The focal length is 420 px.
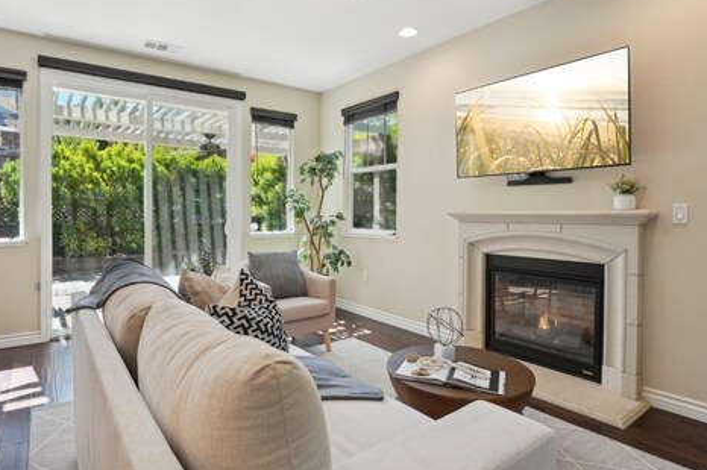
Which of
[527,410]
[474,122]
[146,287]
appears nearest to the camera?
[146,287]

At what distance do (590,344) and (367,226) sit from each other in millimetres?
2498

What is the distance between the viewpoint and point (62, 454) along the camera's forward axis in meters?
2.02

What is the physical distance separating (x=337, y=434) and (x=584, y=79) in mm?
2638

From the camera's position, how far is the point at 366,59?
4234 mm

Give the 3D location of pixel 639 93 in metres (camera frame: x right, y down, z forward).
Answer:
(1.77, -0.89, 2.67)

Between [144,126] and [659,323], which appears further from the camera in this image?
[144,126]

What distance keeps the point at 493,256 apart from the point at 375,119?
6.80ft

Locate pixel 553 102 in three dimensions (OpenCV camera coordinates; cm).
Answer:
(137, -92, 293)

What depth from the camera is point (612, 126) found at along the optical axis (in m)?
2.66

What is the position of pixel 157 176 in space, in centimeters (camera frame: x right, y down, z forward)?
(-201, -60, 417)

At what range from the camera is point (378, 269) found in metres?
4.59

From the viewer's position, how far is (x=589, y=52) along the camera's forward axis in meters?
2.89

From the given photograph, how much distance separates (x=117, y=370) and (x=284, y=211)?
13.5 ft

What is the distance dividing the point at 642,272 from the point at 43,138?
467 centimetres

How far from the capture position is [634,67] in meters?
2.68

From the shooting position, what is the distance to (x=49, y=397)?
8.46ft

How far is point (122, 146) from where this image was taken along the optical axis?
398cm

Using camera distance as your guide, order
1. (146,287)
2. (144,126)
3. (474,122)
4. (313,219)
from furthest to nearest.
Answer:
(313,219)
(144,126)
(474,122)
(146,287)

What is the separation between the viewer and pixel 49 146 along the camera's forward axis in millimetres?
3531

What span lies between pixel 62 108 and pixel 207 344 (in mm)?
3869

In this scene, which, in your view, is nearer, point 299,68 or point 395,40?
point 395,40
